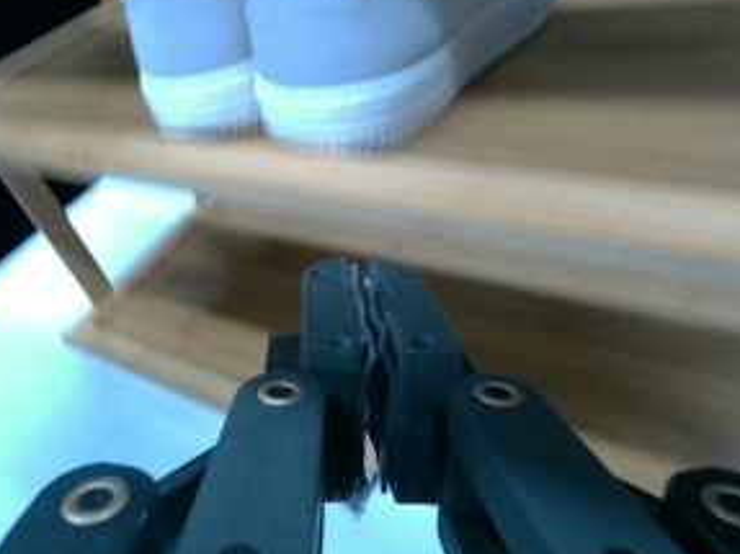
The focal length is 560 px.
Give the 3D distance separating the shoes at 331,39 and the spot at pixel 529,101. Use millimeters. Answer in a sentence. Measured point to point, the shoes at 331,39 and the spot at pixel 529,101 are 70 mm apart.
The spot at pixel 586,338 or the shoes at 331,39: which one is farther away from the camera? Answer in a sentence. Given the spot at pixel 586,338 and the shoes at 331,39, the farther one from the lens is the spot at pixel 586,338.
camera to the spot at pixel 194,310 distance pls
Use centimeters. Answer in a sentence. The spot at pixel 194,310 is at a depth of 41.0 cm.
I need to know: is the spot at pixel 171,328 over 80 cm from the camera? nope
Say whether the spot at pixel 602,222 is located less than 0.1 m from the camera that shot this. nope
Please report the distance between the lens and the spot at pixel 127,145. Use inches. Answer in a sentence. Relative to the camera, the spot at pixel 127,145 sits at a depth of 8.4 in.
